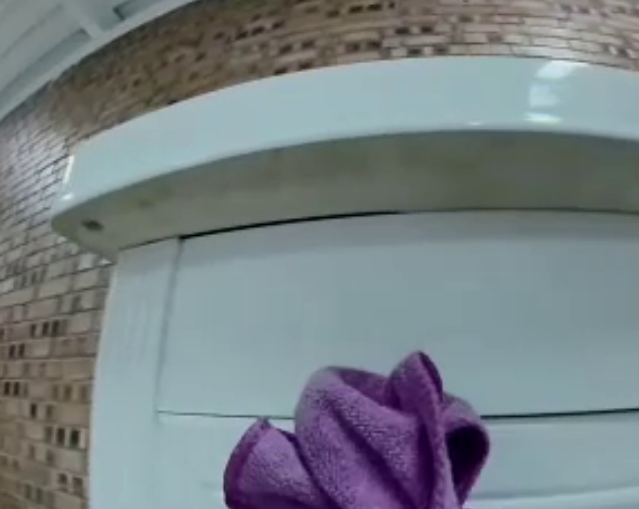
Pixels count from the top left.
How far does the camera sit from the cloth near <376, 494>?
about 78 mm

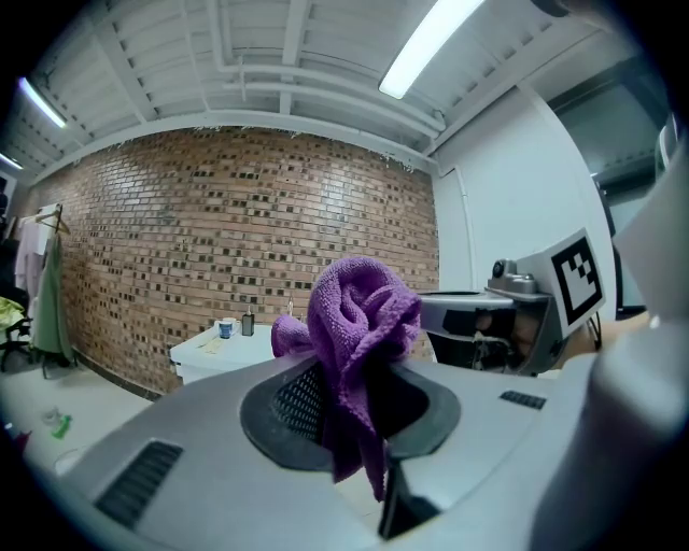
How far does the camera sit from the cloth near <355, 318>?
about 78 mm

